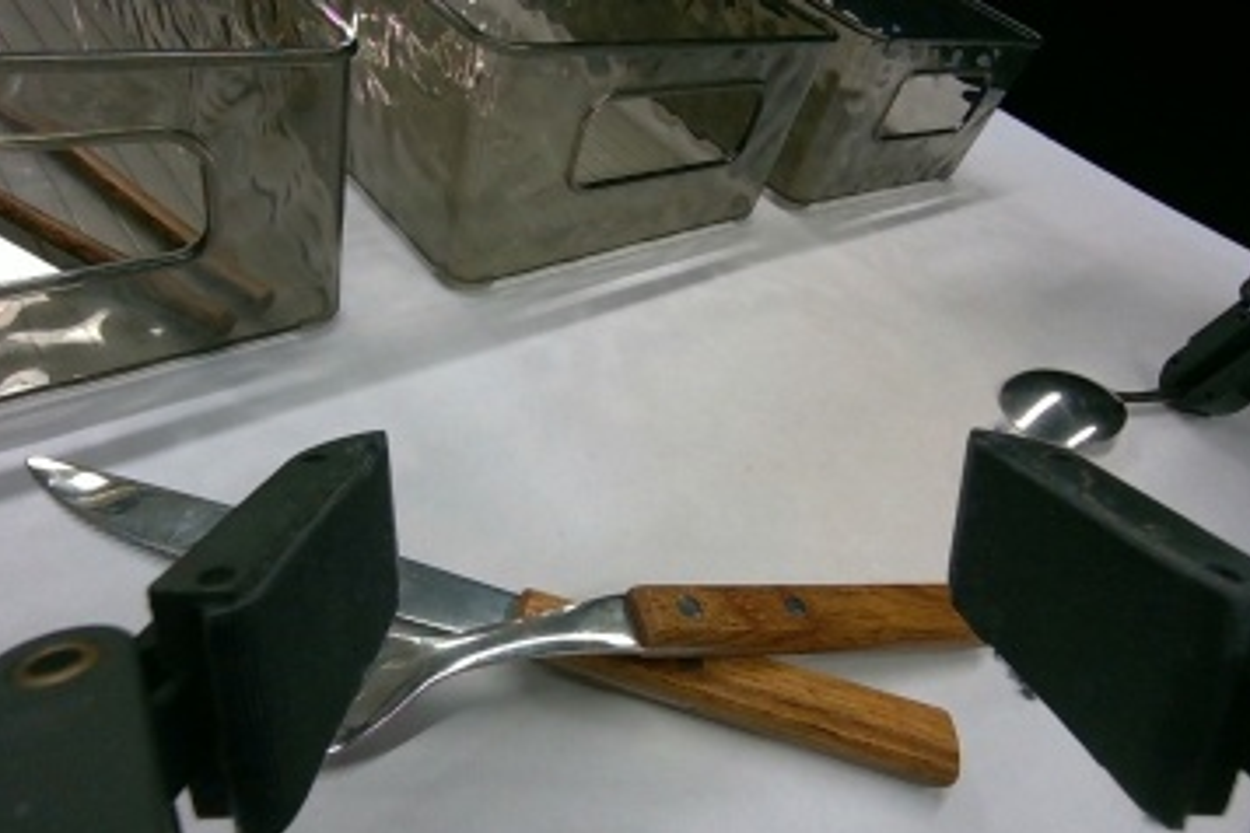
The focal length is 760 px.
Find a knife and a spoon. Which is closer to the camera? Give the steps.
Knife: pixel (761, 694), depth ~ 15.4 cm
Spoon: pixel (1062, 411), depth ~ 27.0 cm
Comparison: 15.4 < 27.0
Answer: knife
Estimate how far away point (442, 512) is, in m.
0.176
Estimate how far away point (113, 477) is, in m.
0.159
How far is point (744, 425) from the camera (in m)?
0.227
